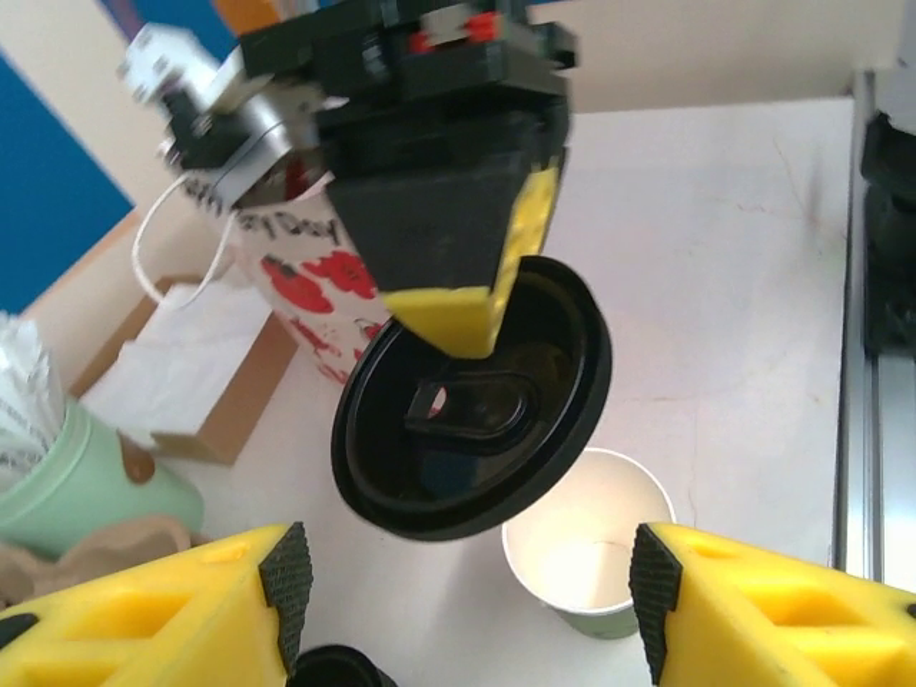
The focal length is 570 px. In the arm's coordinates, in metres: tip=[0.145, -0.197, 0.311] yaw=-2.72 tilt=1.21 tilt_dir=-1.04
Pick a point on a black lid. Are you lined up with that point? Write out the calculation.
Black lid: at (430, 480)
Spot straight below the gripper: below the image
Offset right in the image ≈ -0.026 m
Offset up in the image ≈ 0.045 m
Image right, in the arm's axes = (cos(yaw), sin(yaw)) = (cos(-2.72), sin(-2.72)) = (-0.912, -0.409)
Image up, in the arm's axes = (-sin(yaw), cos(yaw)) = (0.409, -0.912)
Move = offset right × image right + offset up × image up = -0.026 × (-0.912, -0.409) + 0.045 × (0.409, -0.912) = (0.042, -0.030) m
Goal = tip + move = (0.145, -0.197) + (0.042, -0.030) = (0.187, -0.227) m
Length of the move = √(0.042² + (-0.030)²) = 0.052 m
Lined up (within 0.02 m)? 0.052 ≥ 0.02, so no
